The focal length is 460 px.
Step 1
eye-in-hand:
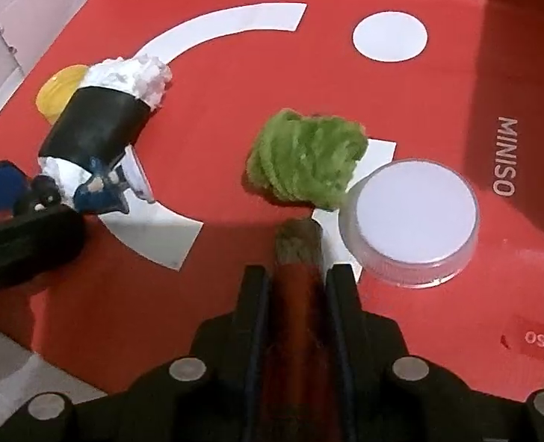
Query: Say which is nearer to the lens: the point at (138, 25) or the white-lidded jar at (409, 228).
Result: white-lidded jar at (409, 228)
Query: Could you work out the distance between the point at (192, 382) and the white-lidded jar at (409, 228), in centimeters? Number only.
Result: 8
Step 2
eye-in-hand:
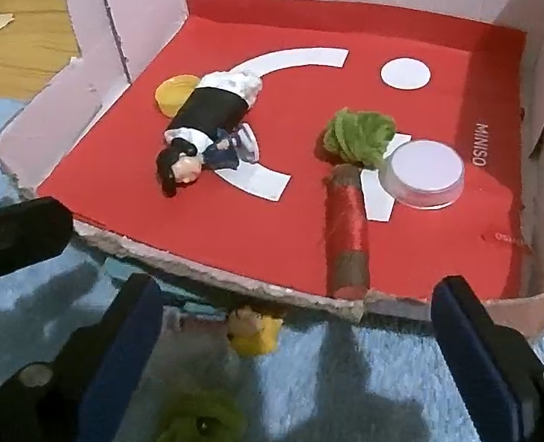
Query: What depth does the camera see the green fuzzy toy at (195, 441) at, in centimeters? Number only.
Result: 15
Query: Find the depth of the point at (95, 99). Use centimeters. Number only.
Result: 28
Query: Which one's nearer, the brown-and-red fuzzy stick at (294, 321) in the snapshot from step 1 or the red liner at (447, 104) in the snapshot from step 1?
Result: brown-and-red fuzzy stick
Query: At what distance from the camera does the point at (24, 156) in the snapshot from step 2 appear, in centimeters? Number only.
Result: 23
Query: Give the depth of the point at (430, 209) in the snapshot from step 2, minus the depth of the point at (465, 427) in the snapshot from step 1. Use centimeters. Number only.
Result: 15
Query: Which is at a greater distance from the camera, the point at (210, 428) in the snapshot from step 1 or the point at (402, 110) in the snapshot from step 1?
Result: point at (402, 110) in the snapshot from step 1
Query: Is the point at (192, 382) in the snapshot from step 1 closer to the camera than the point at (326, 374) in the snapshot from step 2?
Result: yes
